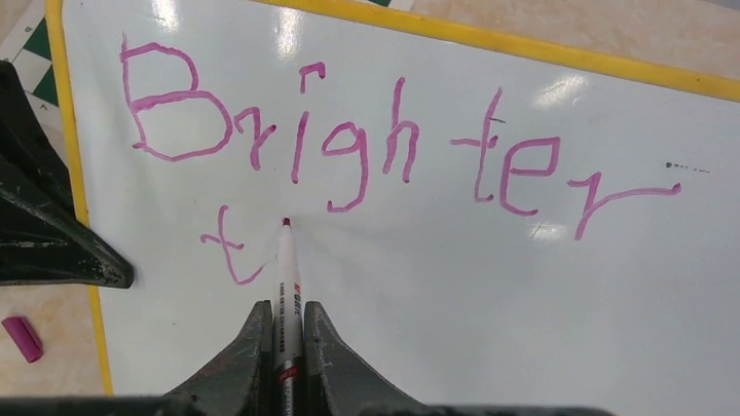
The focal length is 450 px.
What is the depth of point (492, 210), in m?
0.18
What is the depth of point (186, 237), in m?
0.22
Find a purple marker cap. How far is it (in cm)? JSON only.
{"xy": [15, 324], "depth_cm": 35.4}
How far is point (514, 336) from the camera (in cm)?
20.8
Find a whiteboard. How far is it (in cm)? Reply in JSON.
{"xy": [521, 249], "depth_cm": 18.4}
